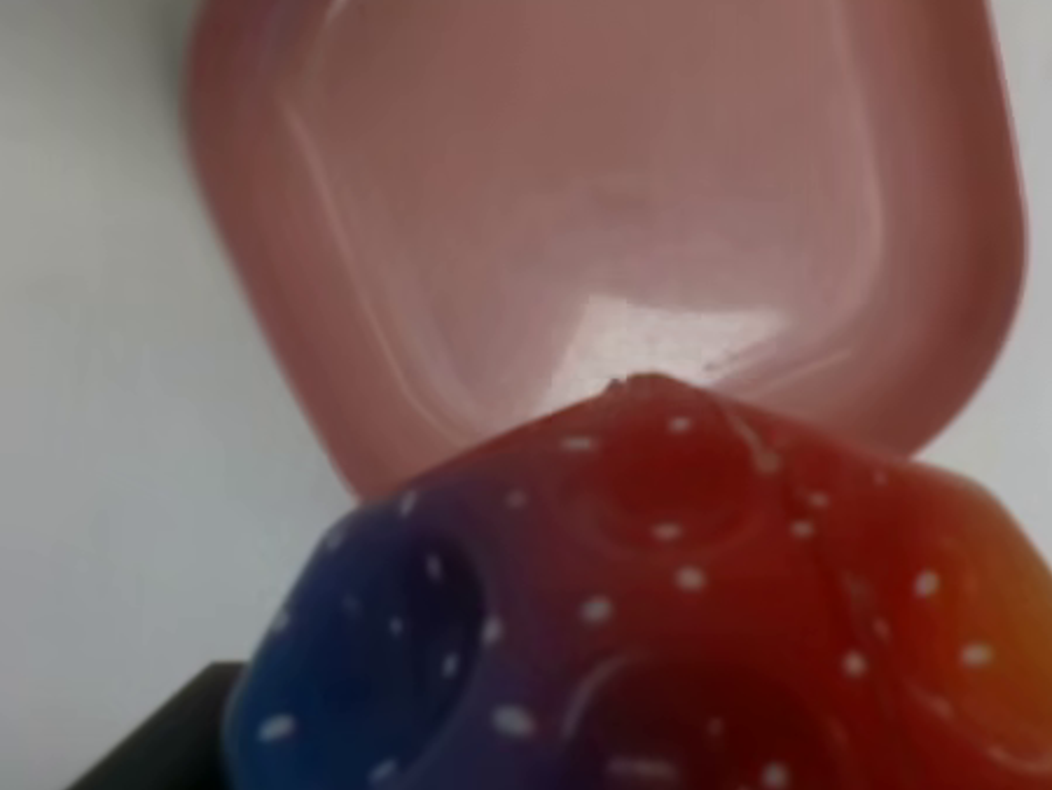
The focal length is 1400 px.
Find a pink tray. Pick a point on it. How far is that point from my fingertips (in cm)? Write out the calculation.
Where the fingertips would meet: at (676, 786), depth ≈ 12.0 cm
Pink tray: at (606, 162), depth ≈ 25.3 cm
Ahead = object depth - fingertip depth = 25.3 - 12.0 = 13.3 cm
Right of the fingertips ≈ -0.7 cm
Down from the fingertips ≈ -7.8 cm
Straight-line distance = sqrt(ahead^2 + right^2 + down^2) = sqrt(13.3^2 + (-0.7)^2 + (-7.8)^2) = 15.4 cm
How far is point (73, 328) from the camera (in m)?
0.244
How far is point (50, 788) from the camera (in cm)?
27.0
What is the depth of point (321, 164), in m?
0.242
